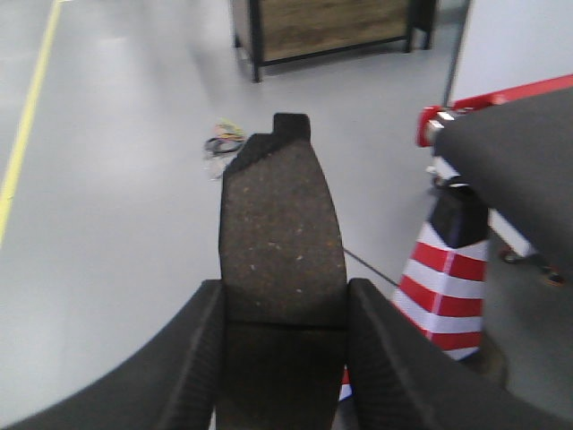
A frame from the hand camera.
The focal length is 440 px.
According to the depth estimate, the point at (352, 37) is 2.8 metres from the camera.
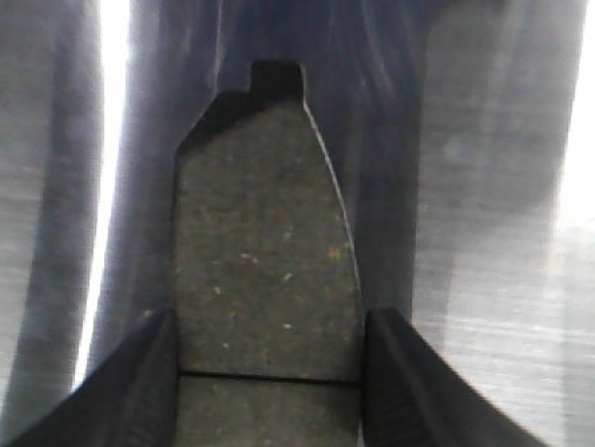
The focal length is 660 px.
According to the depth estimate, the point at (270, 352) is 0.1 metres from the camera.
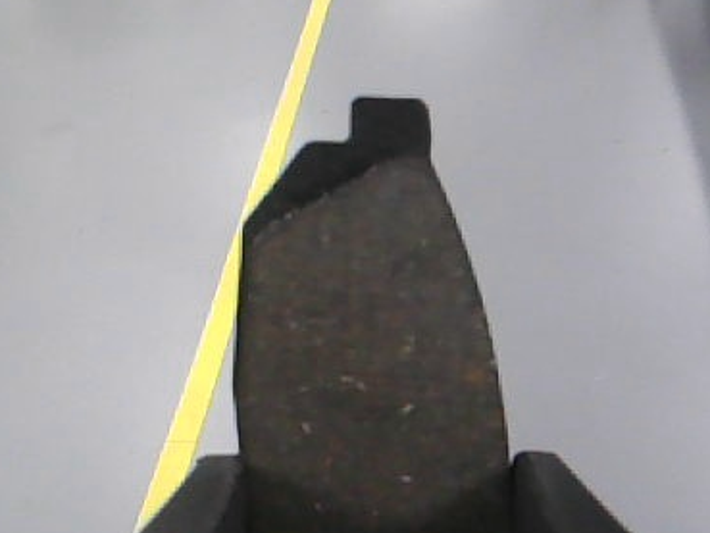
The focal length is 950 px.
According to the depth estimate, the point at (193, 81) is 2.6 metres from the camera.
